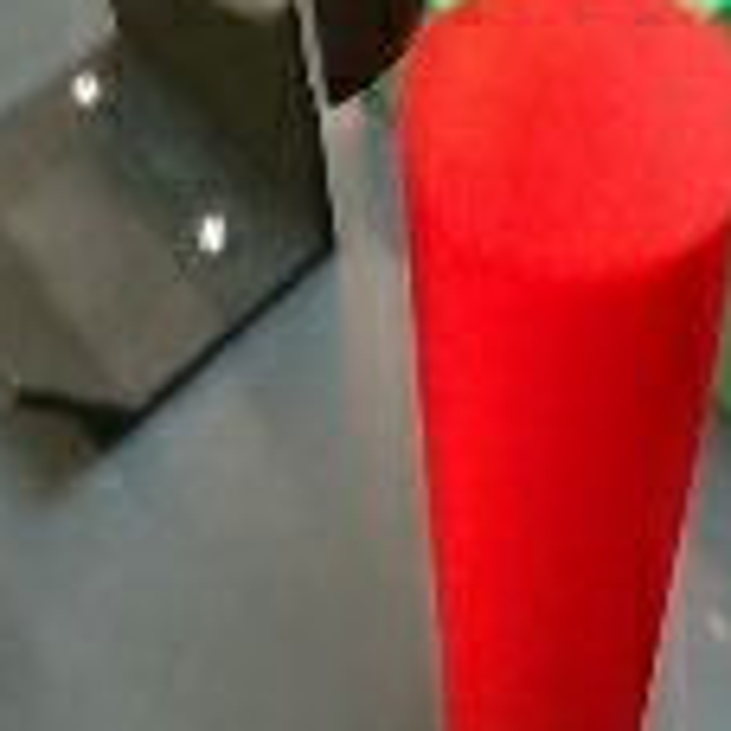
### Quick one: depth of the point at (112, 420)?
About 31.1 cm.

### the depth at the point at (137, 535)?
It's roughly 29.1 cm from the lens.

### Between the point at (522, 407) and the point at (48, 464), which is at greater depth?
The point at (48, 464) is deeper.

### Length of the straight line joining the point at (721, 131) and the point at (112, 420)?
roughly 22.2 cm

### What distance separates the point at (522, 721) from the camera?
I'd estimate 19.7 cm.

